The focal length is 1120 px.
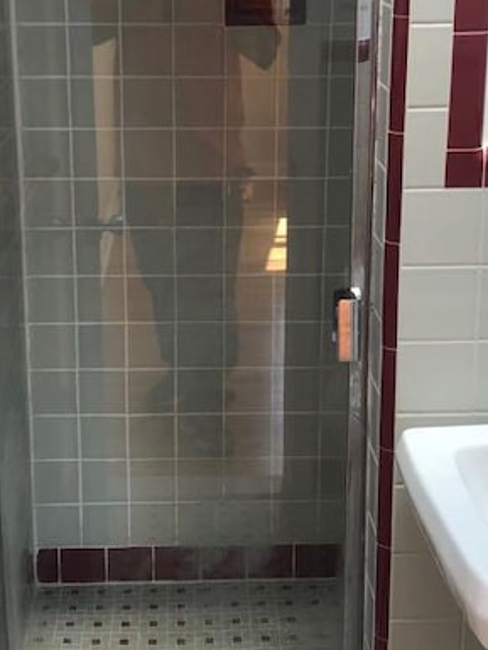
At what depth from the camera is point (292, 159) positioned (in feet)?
7.26

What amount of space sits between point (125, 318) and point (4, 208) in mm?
446

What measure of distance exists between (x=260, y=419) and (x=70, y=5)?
97 centimetres

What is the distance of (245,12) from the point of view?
83.5 inches

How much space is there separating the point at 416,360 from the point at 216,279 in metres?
0.74

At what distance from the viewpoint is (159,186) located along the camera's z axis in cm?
231

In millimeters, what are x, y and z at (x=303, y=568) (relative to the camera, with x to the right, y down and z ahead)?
(125, 514, 2435)

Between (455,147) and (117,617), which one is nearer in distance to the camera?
(455,147)

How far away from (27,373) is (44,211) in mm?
365

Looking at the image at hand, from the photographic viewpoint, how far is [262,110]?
7.26 feet

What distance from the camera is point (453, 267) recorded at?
1.72 m

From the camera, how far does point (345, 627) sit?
6.91 ft

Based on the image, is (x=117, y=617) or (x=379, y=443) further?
(x=117, y=617)

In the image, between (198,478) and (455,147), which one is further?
(198,478)

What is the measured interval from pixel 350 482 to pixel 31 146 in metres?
0.90

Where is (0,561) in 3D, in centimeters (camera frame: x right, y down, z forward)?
(-45, 44, 211)

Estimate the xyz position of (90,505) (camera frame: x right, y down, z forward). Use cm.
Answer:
(-34, 40, 253)

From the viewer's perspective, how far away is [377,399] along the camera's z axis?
1.84 meters

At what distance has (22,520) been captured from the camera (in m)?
2.34

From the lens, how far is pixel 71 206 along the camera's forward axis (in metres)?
2.30

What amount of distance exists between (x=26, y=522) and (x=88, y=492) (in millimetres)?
192
